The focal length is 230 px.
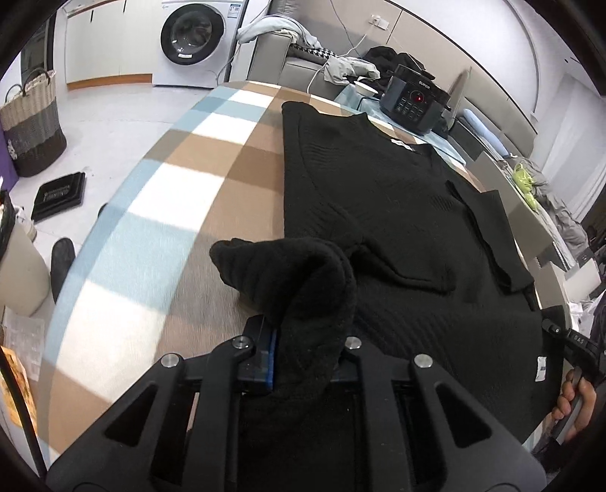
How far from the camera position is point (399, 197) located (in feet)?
0.88

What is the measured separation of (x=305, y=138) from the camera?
280 mm

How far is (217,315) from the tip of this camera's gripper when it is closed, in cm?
5.3

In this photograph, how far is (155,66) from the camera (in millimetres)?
1244

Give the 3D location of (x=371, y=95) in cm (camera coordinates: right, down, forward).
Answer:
(39.6, -76.9, 103.6)

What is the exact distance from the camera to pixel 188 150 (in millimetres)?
225

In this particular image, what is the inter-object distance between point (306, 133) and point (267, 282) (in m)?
0.25

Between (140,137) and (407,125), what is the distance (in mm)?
1366

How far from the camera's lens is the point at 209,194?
19.7 cm

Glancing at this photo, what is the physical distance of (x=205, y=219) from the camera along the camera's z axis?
0.590 ft

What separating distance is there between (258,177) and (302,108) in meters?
0.19

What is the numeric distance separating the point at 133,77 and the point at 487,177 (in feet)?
8.78

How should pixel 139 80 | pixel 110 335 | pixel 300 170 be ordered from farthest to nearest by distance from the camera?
1. pixel 139 80
2. pixel 300 170
3. pixel 110 335

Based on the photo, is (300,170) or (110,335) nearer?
(110,335)

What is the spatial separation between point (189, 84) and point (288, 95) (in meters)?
1.62

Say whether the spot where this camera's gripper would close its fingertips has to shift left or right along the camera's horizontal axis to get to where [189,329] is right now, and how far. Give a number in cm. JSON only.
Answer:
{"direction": "left", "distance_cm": 6.7}

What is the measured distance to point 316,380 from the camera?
0.221 feet

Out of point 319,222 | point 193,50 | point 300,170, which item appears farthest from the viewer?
point 193,50

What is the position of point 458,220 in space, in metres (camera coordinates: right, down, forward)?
(0.242, -0.029, 0.290)

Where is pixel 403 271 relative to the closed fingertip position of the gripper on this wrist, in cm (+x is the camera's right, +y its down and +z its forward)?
(9.2, -0.7, 5.7)

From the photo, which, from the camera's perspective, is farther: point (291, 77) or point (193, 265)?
point (291, 77)

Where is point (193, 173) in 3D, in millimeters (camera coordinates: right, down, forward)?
(-101, -64, 207)

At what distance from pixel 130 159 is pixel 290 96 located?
92.7 centimetres

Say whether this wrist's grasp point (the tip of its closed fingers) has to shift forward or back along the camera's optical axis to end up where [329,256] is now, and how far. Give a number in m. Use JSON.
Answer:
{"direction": "back", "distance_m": 0.042}

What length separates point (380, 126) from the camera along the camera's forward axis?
1.529ft

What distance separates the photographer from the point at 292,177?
0.22 m
